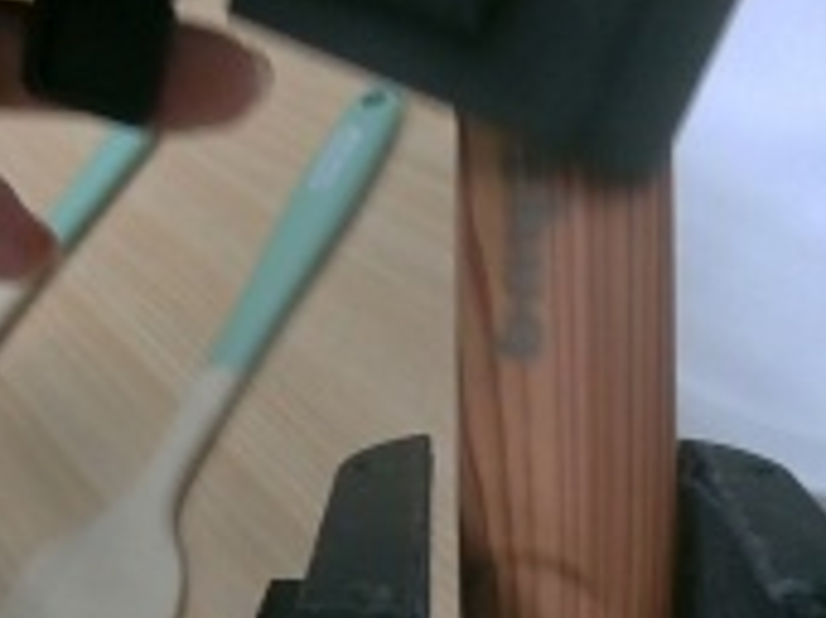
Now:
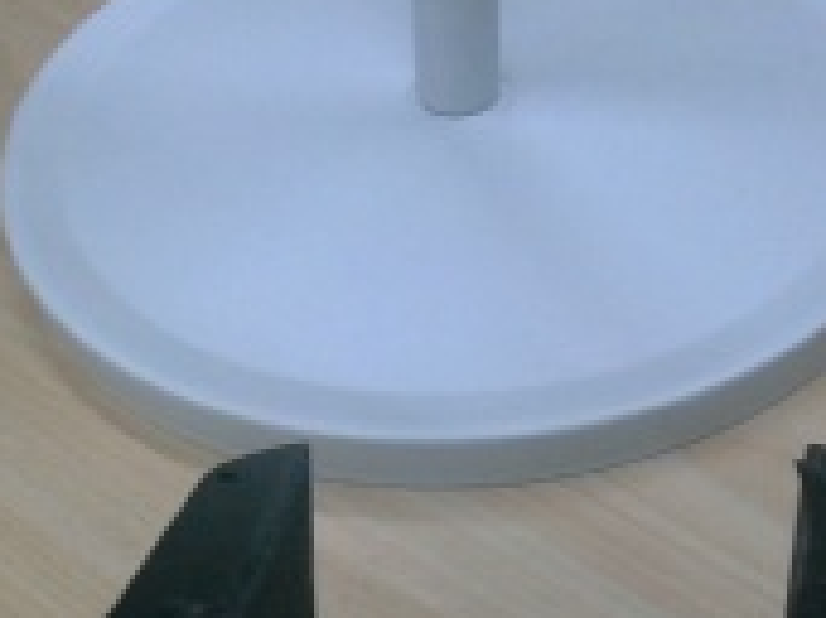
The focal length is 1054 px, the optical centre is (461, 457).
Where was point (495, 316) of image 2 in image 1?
out of view
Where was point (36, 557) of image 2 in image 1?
hidden
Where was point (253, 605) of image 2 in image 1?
on the gripper
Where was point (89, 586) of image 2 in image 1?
hidden
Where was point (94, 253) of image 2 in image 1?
hidden
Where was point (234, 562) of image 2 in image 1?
on the gripper
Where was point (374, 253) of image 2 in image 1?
out of view
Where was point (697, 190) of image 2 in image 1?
out of view
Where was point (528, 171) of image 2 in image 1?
out of view
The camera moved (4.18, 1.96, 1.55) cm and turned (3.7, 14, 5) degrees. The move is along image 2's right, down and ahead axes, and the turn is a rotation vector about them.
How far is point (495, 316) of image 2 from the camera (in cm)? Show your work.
Match in image 1: out of view, so can't triangulate
Depth by eye ≈ 19.7 cm
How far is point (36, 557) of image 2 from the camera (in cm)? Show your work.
Match in image 1: hidden, so can't triangulate
Depth by eye ≈ 18.2 cm
